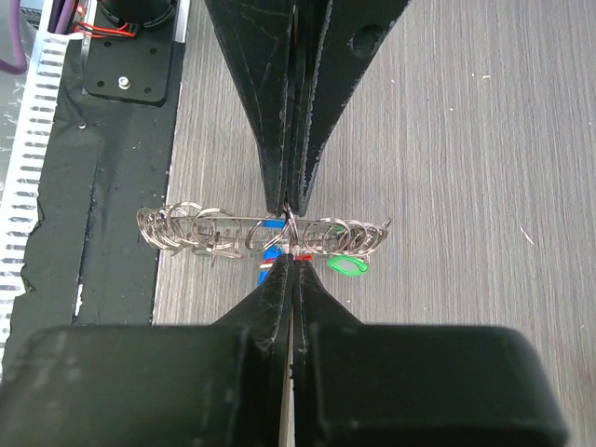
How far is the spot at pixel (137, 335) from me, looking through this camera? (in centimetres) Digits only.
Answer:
3.4
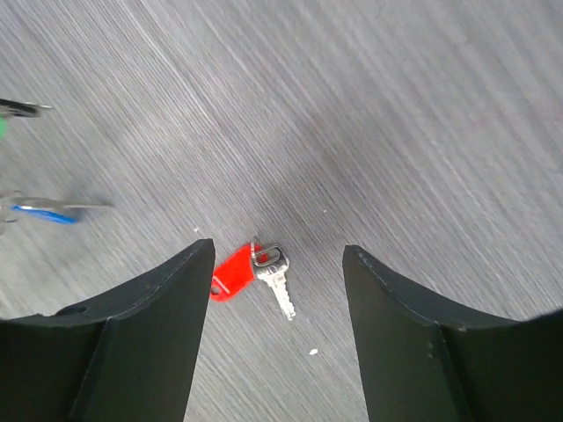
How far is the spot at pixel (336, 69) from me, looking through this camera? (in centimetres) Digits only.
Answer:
21.3
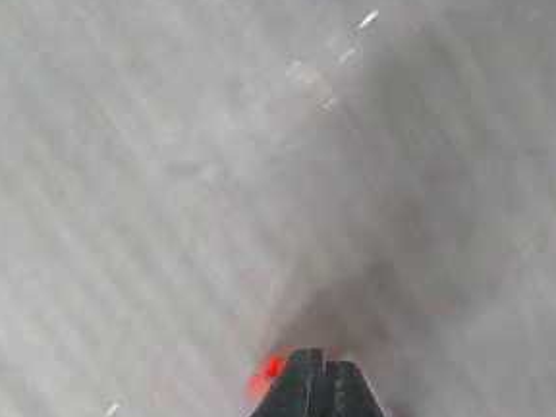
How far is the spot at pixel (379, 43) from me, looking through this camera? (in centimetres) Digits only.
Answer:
17.4
